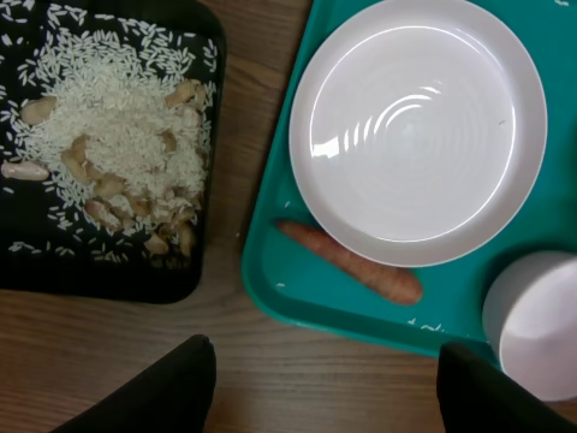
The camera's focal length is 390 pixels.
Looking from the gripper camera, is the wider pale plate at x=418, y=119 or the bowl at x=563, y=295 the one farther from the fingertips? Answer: the bowl
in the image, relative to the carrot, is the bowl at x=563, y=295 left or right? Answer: right
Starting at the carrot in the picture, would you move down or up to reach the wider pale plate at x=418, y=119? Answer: up
